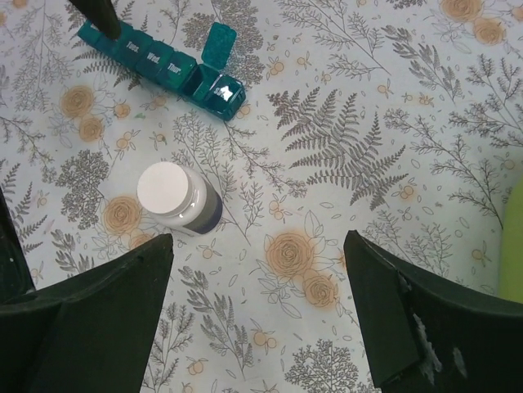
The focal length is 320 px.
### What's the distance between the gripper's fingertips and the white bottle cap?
About 4.2 inches.

